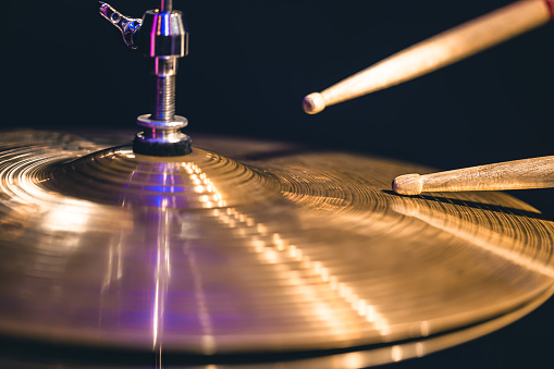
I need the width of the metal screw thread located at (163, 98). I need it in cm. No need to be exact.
1 centimeter
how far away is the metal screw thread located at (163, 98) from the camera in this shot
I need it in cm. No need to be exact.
59 centimeters
